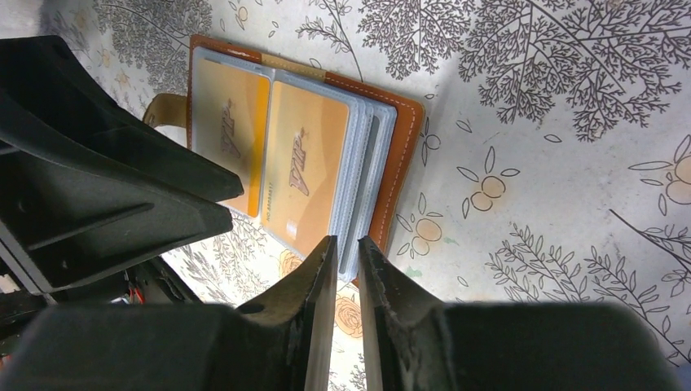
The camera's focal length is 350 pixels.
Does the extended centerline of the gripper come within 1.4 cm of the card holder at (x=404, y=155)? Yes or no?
No
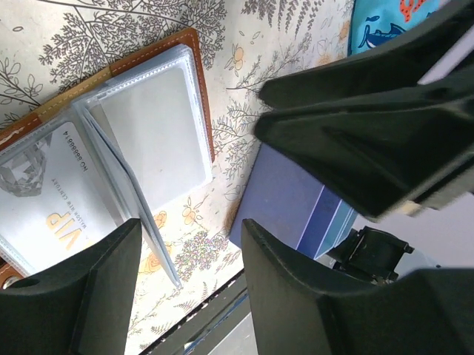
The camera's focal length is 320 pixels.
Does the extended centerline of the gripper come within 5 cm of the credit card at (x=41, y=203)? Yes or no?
No
